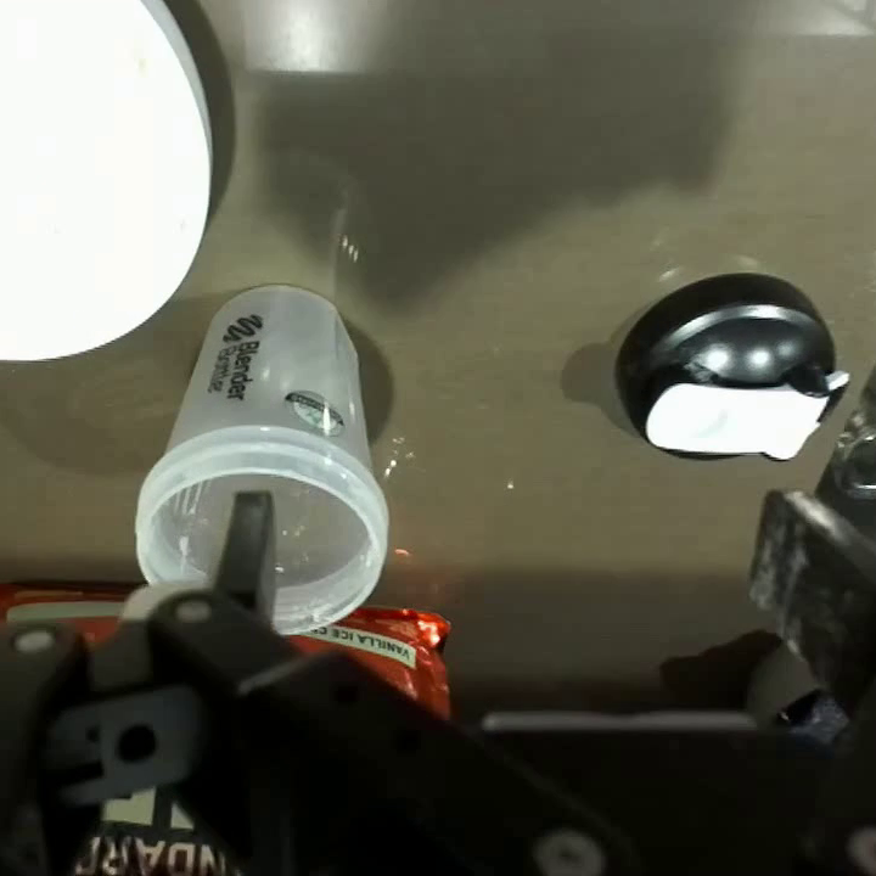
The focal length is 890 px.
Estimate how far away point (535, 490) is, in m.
0.481
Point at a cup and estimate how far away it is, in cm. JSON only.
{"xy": [269, 436], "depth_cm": 30.3}
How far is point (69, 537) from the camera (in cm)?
50.6
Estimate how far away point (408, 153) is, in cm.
36.0
